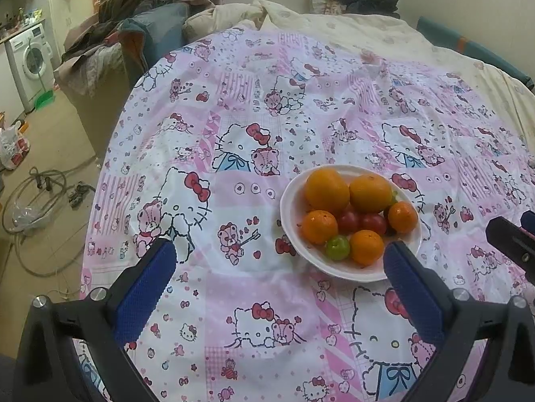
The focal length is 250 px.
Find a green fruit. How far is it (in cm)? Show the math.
Position in the image: (338, 249)
Edge pixels: (325, 247), (350, 247)
Size in the image = 350 - 325 = 25 px
Physical size ≈ 2.9 cm
Distance from the camera = focal length * physical size / size in the image = 250 * 2.9 / 25 = 29.0 cm
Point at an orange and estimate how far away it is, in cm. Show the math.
Position in the image: (325, 189)
Edge pixels: (311, 173), (342, 210)
Size in the image = sqrt((342 - 311)^2 + (210 - 173)^2) = 48 px
Physical size ≈ 6.3 cm
Distance from the camera = focal length * physical size / size in the image = 250 * 6.3 / 48 = 32.8 cm
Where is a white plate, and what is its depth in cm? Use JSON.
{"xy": [294, 205], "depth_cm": 32.7}
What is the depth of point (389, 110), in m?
0.530
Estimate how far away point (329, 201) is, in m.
0.309
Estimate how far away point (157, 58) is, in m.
0.443
